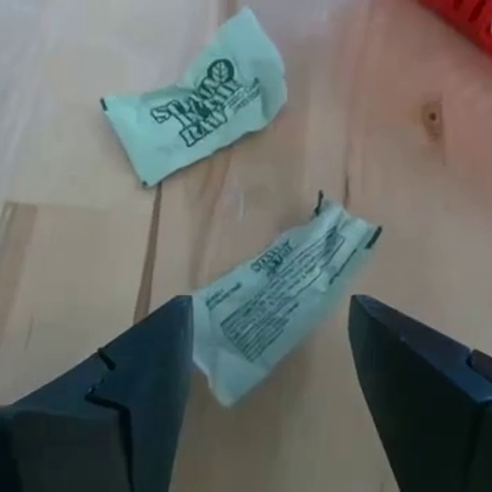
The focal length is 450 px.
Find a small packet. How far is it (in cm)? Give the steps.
Location: (176, 122)
Endpoints: (126, 149), (278, 52)
Span in pixels = √((278 - 126)² + (149 - 52)²) = 180 px
Actual span ≈ 5.5 cm
Depth = focal length · actual span / span in pixels = 450 · 5.5 / 180 = 13.8 cm
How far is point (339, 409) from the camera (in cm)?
11.1
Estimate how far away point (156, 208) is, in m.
0.129
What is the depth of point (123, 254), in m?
0.123
